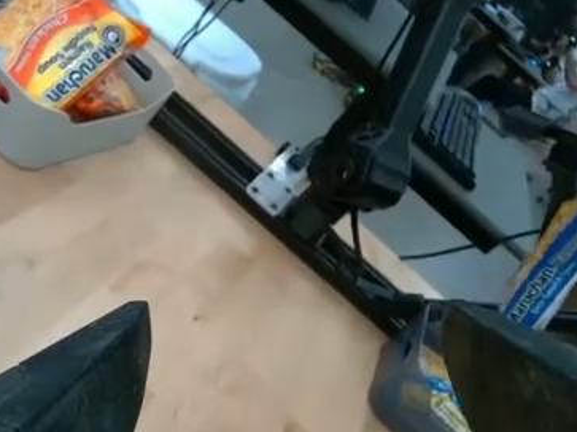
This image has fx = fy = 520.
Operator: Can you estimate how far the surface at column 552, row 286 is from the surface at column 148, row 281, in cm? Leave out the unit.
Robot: 33.3
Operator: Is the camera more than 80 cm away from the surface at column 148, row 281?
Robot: no
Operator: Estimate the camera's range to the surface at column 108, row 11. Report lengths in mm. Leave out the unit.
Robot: 467
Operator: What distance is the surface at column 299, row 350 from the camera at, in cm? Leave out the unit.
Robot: 52.3
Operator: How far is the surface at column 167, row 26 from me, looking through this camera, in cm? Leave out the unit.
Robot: 128.4
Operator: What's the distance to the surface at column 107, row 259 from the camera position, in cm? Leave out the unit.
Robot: 44.8
